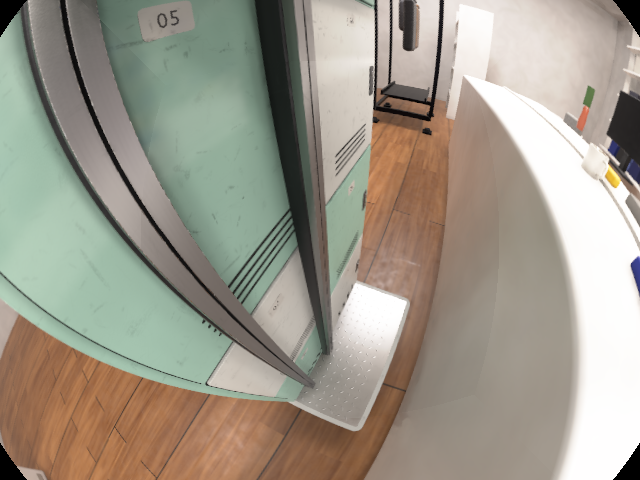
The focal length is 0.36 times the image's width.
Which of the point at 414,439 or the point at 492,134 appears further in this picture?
the point at 492,134

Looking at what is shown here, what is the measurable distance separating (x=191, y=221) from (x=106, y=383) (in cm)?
158.6

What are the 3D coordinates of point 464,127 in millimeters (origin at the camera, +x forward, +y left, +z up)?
(1257, -1025, 798)

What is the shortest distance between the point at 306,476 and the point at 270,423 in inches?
11.20

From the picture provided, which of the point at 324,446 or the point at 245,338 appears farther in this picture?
the point at 324,446

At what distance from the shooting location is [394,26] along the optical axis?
9.216ft

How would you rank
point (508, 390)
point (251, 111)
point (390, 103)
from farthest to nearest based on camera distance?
1. point (390, 103)
2. point (508, 390)
3. point (251, 111)

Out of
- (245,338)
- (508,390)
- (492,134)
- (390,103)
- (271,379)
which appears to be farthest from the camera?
(390,103)

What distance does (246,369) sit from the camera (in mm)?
255

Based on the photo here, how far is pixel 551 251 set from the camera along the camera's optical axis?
0.230m

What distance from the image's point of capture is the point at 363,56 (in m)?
0.280

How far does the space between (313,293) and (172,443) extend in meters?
1.118

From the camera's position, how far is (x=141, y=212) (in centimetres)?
6.9

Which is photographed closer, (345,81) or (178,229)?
(178,229)

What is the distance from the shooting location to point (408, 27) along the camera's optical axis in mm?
1514

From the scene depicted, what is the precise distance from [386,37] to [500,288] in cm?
491.5

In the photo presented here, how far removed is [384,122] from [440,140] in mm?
746

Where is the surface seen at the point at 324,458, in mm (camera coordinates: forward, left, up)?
(611, -18, -867)

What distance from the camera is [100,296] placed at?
0.253ft

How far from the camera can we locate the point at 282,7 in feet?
0.299

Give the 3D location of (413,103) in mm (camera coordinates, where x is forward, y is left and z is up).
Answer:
(3217, -1609, 2349)

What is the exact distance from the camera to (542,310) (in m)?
0.215

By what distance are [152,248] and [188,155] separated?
0.202ft
